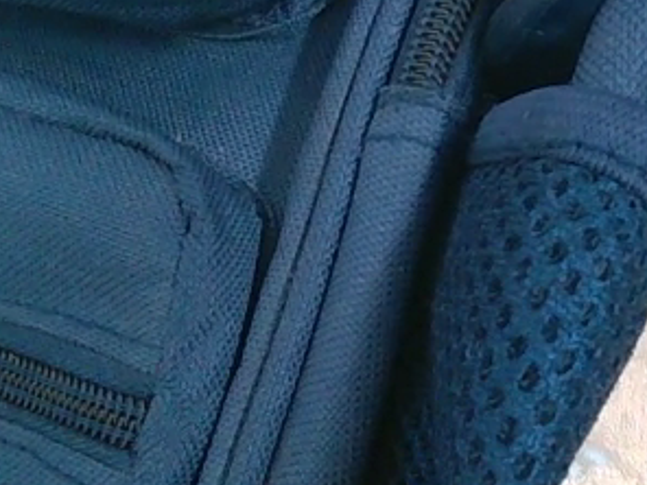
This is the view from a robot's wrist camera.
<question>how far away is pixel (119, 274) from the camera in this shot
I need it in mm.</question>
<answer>127 millimetres</answer>
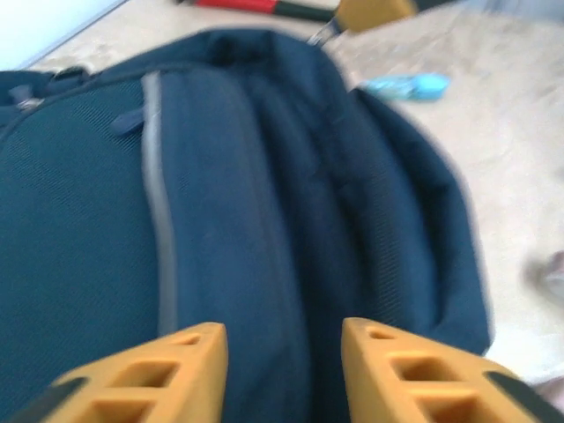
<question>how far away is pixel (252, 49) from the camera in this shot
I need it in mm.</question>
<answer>207 millimetres</answer>
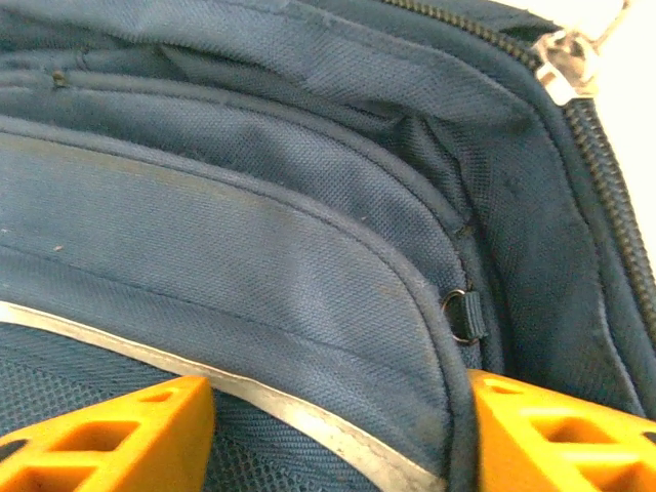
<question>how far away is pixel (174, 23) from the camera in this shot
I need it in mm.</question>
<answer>99 millimetres</answer>
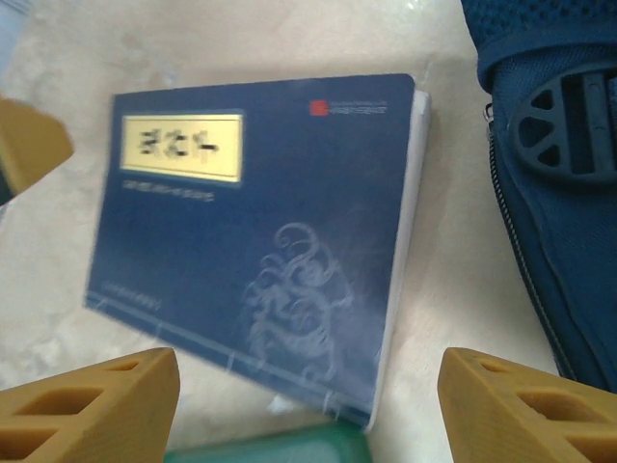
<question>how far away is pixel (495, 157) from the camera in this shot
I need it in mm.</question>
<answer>118 millimetres</answer>
